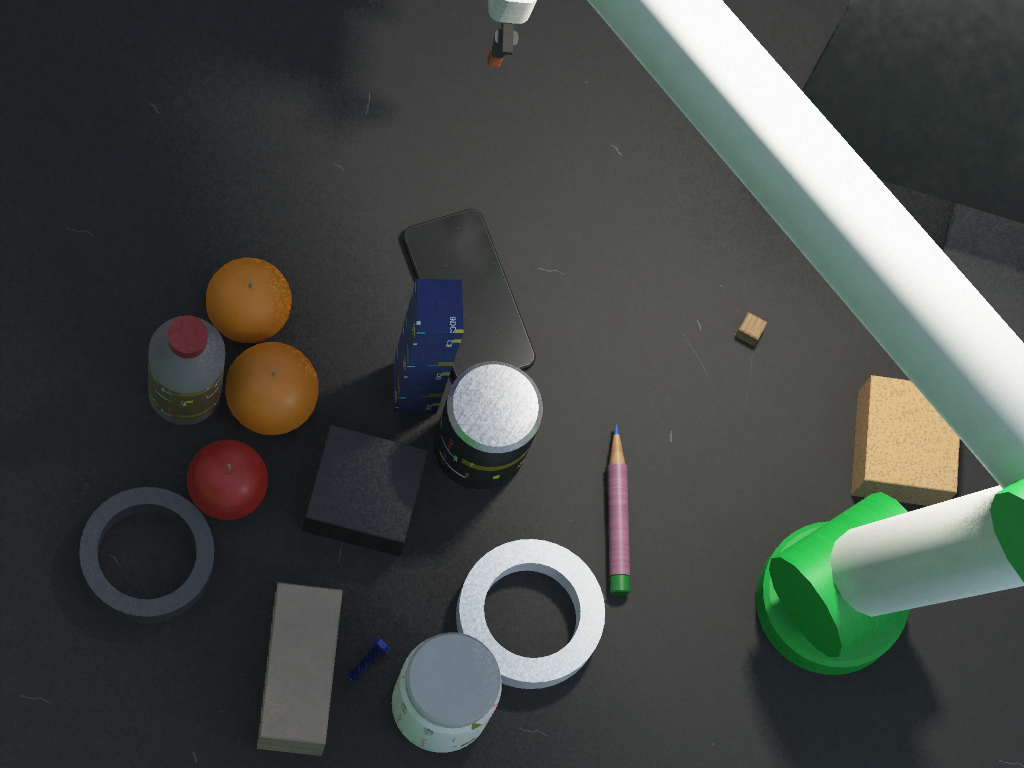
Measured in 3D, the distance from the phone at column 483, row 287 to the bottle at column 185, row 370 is 0.28 metres.
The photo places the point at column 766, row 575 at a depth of 2.22 metres.
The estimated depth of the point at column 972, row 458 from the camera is 2.31 metres.
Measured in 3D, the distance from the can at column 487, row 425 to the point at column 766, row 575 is 0.26 metres.
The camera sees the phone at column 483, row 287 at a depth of 2.29 metres.
